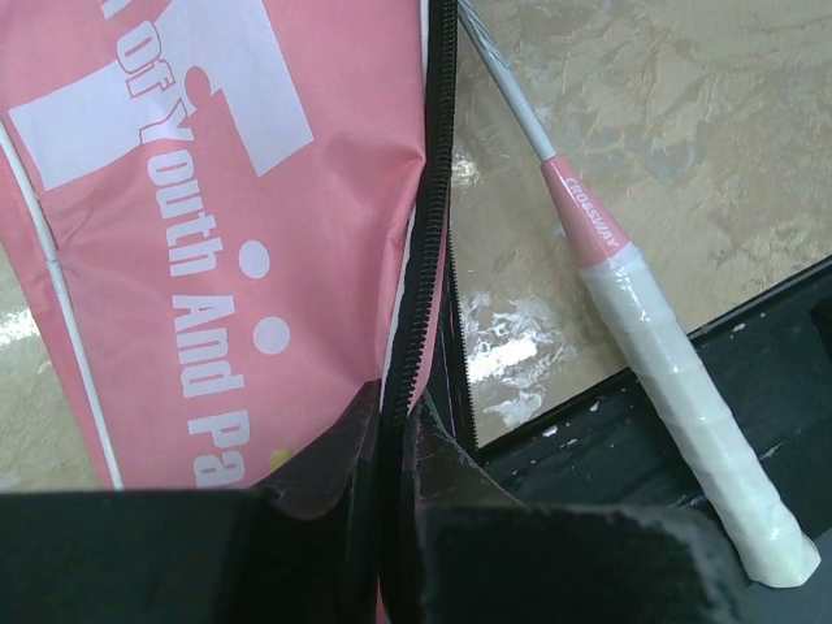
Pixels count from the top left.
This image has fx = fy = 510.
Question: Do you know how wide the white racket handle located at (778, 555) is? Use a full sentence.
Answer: Measured across, the white racket handle located at (778, 555) comes to 0.025 m.

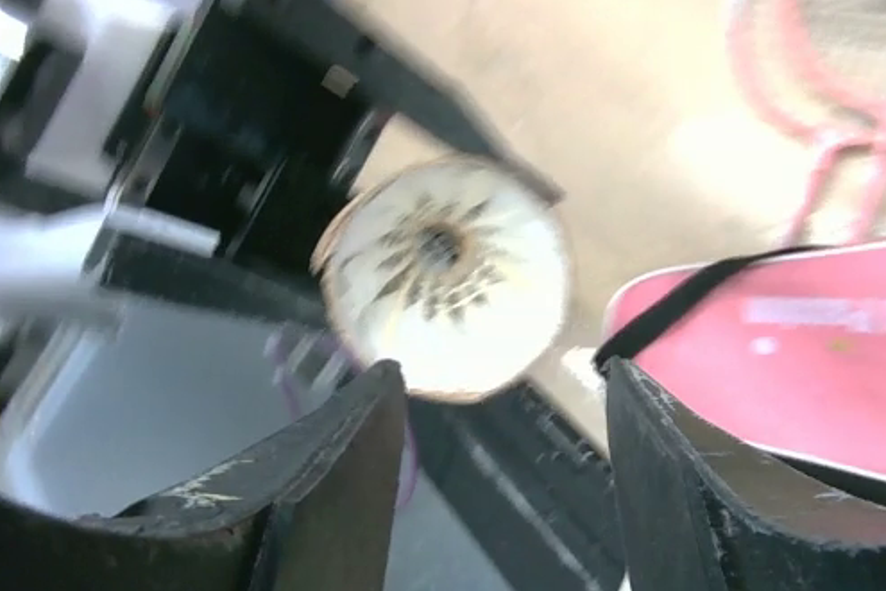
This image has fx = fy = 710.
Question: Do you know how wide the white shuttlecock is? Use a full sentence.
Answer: Measured across, the white shuttlecock comes to 0.067 m.

